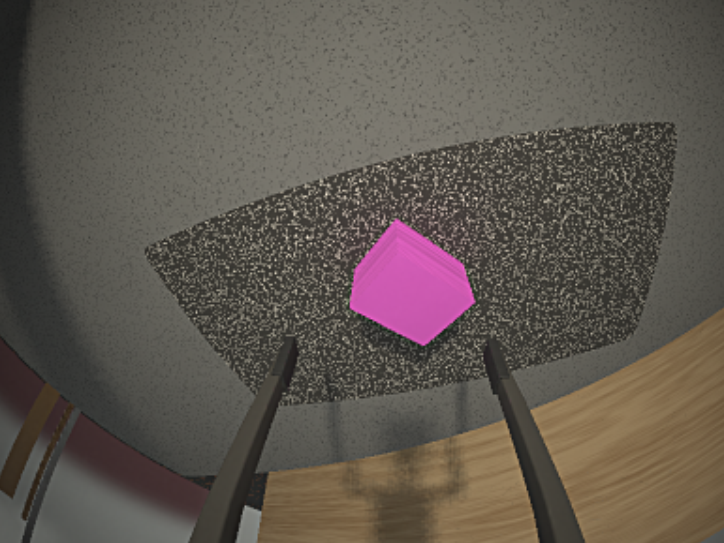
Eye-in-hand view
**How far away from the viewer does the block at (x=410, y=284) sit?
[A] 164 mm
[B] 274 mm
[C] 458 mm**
A

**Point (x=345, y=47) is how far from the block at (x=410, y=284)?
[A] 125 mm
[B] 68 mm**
A

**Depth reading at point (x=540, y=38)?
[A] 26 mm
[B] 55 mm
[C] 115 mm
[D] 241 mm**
C

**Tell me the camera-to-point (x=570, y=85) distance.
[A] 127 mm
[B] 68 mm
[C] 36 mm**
A

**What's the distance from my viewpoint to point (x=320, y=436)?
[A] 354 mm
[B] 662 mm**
A

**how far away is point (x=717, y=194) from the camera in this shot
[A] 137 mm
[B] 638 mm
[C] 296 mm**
A

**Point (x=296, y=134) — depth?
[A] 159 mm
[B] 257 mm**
A

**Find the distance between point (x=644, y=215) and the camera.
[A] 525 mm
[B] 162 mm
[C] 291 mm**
B

